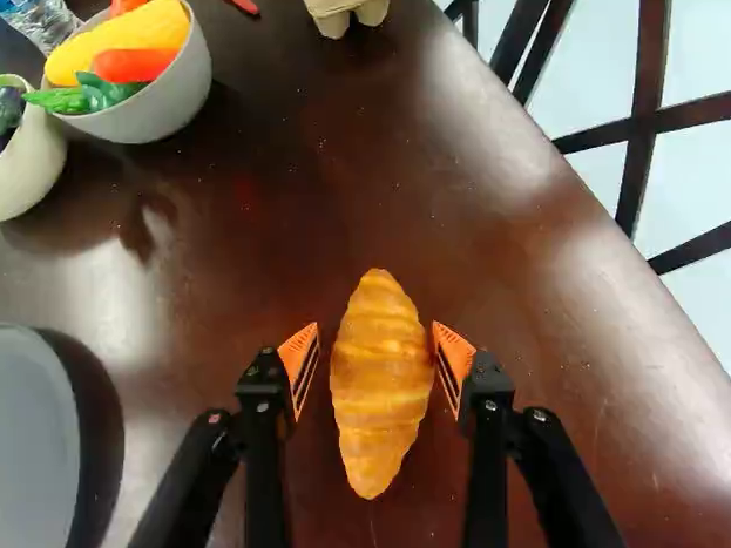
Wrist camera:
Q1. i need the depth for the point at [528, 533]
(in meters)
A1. About 0.158 meters from the camera.

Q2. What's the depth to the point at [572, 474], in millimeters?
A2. 89 millimeters, roughly.

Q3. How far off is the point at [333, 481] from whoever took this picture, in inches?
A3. The point at [333, 481] sits about 7.3 inches away.

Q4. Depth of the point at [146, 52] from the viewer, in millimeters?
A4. Around 234 millimeters.

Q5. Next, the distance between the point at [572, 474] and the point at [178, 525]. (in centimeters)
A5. roughly 12.8 centimeters

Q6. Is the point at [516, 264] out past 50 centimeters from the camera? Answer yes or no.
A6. No

